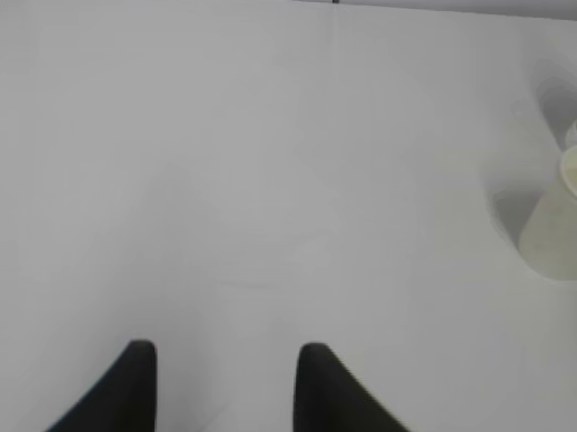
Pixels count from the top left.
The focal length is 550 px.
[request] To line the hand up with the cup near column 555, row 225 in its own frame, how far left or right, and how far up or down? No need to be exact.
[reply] 23 centimetres right / 7 centimetres down
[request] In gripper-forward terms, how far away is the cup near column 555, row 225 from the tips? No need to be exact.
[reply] 27 centimetres
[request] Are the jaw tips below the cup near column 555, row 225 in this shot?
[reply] yes
